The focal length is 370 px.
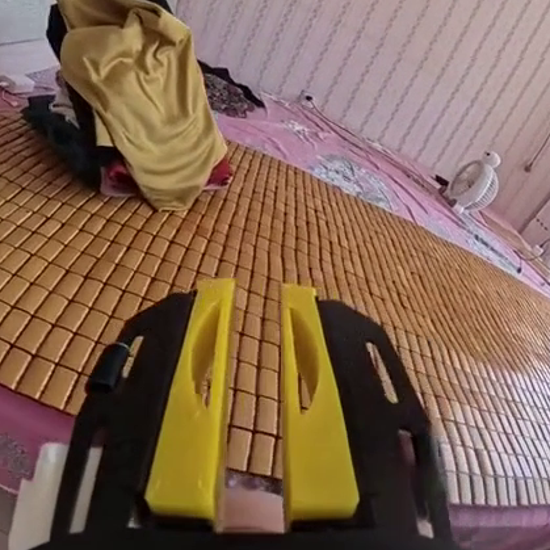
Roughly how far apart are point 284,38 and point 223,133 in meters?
1.128

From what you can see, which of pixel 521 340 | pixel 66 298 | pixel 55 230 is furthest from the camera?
pixel 521 340

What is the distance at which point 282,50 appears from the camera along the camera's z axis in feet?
5.724

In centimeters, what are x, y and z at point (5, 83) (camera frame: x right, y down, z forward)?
(-63.0, -45.5, 66.3)

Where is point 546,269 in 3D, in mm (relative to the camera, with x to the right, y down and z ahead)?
(1200, -26, 1384)

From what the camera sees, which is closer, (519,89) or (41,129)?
(41,129)

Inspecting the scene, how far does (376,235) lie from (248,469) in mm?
643

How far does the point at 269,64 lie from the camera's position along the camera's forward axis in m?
1.789

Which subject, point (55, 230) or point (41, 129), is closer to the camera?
point (55, 230)

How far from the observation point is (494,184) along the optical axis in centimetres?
134.2

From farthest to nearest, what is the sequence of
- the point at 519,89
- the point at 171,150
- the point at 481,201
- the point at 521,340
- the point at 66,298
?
the point at 519,89 → the point at 481,201 → the point at 521,340 → the point at 171,150 → the point at 66,298

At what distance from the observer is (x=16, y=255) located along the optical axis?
0.363 meters

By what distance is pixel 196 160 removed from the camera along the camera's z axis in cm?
54.3

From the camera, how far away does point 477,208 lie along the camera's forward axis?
138.1 centimetres

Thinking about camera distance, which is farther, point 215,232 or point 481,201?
point 481,201

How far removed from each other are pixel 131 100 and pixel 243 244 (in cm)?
26.7

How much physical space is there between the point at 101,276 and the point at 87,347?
0.343ft

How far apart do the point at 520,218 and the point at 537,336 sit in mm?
1635

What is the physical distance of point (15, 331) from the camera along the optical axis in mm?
298

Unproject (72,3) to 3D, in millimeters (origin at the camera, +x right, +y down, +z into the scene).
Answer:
(-292, -399, 405)

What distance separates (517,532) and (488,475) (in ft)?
0.470

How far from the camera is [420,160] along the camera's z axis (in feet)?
6.525

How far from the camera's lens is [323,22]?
164.3 centimetres
